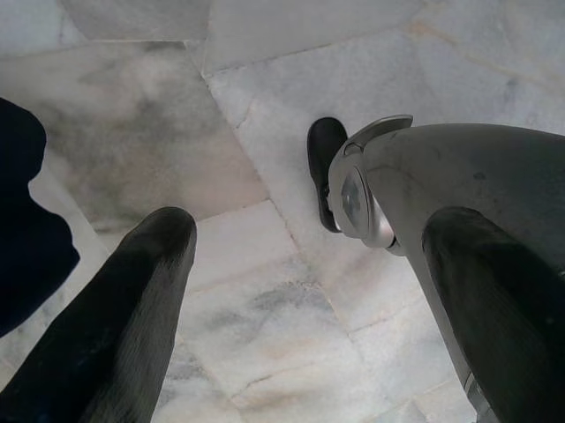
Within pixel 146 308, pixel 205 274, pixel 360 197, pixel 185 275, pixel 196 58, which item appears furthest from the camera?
pixel 205 274

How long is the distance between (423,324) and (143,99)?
2.026 feet

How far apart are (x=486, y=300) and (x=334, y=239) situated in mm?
538

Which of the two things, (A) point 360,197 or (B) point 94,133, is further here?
(B) point 94,133

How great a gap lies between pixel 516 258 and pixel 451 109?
0.572 m

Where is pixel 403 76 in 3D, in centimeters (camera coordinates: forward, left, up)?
(55.2, -18.3, 21.5)

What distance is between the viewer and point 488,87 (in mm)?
564

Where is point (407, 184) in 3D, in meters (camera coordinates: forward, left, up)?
(0.172, -0.058, 0.014)

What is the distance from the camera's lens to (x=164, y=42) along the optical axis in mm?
529

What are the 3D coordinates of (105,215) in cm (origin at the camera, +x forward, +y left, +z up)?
(58.6, 30.3, -0.3)

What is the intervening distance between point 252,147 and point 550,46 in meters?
0.494

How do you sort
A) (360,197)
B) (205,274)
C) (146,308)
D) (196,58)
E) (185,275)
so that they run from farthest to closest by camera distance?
(205,274) > (196,58) > (360,197) > (185,275) > (146,308)

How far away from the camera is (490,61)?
1.820 feet

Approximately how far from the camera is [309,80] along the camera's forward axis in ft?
1.794

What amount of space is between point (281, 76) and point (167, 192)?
0.855 ft

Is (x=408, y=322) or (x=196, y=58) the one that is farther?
(x=408, y=322)

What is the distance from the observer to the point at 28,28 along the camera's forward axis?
0.521m

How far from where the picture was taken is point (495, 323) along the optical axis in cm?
7.0

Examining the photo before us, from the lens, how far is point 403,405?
68.6 cm

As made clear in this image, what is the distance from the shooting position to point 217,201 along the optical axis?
1.918ft

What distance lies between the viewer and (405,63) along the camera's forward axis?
1.796 ft

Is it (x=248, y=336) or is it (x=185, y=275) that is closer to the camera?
(x=185, y=275)

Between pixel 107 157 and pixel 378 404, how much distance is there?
667 millimetres
